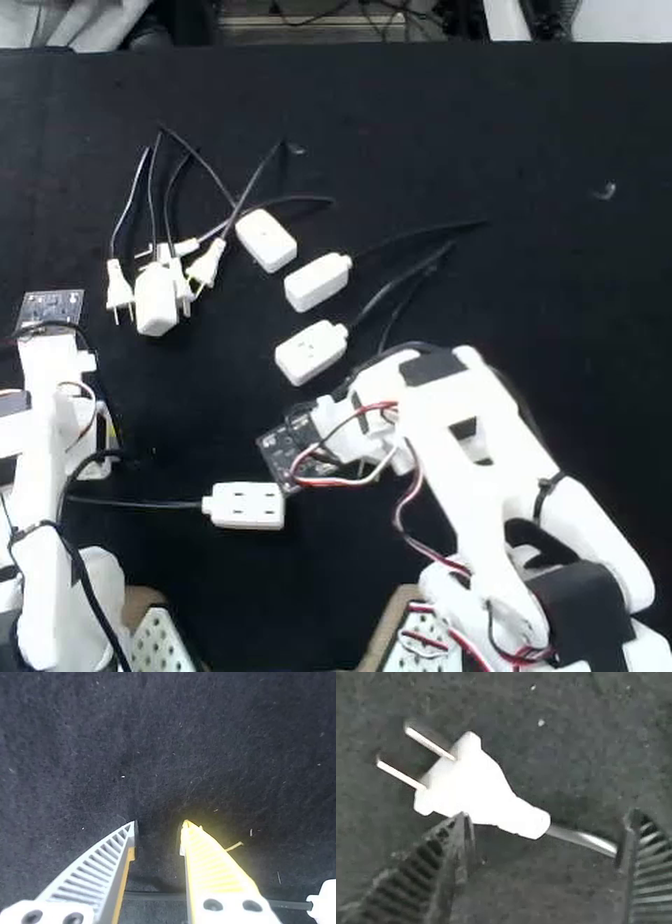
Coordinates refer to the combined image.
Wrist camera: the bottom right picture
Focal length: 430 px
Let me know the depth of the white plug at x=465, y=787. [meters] 0.114 m.
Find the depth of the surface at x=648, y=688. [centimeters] 11.3 cm.
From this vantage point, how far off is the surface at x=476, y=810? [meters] 0.120 m.
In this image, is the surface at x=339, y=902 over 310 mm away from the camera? Nope.
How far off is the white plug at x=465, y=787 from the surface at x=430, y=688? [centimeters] 2.7 cm.
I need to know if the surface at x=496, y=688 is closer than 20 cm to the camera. Yep.
